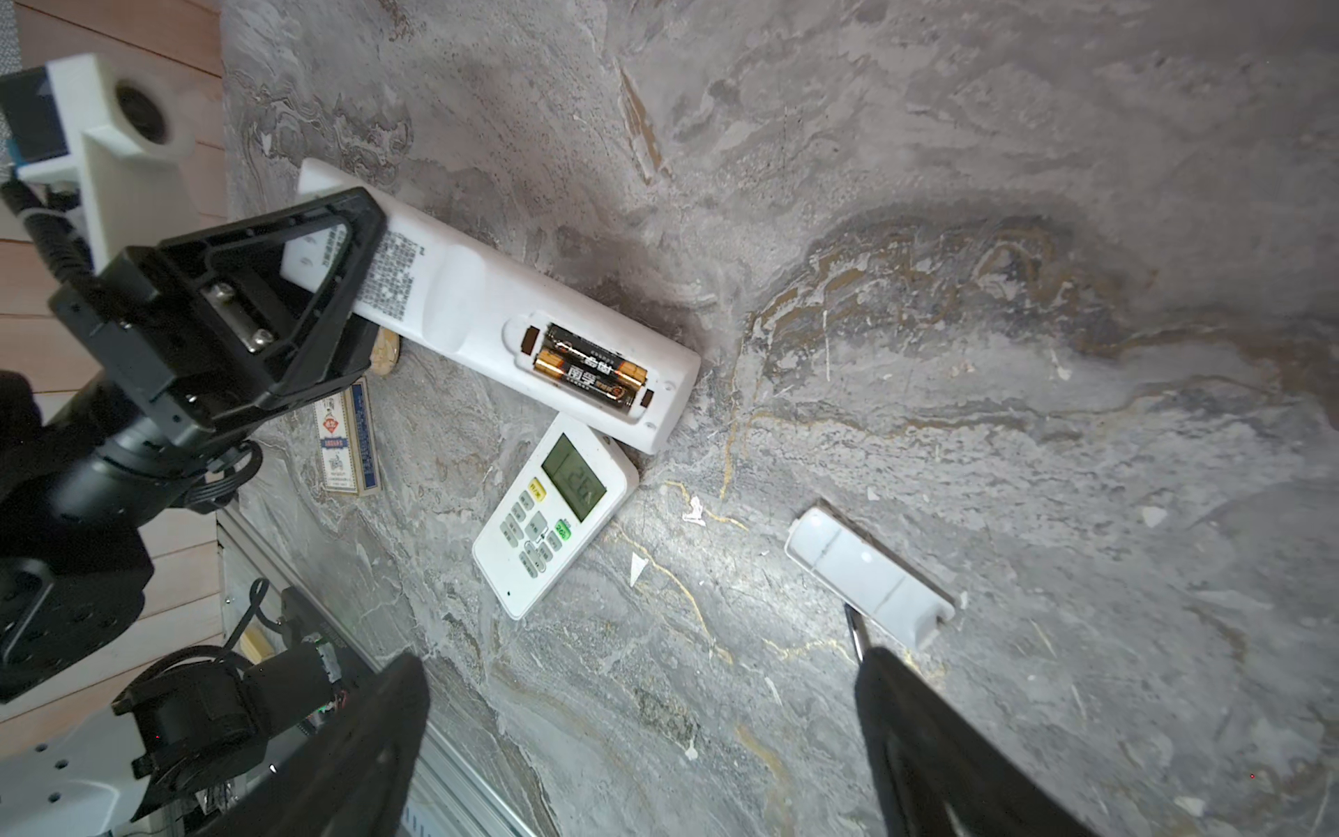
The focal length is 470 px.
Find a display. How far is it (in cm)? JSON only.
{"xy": [569, 472], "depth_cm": 24.9}
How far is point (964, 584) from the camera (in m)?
0.170
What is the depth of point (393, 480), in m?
0.374
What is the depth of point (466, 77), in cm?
27.5
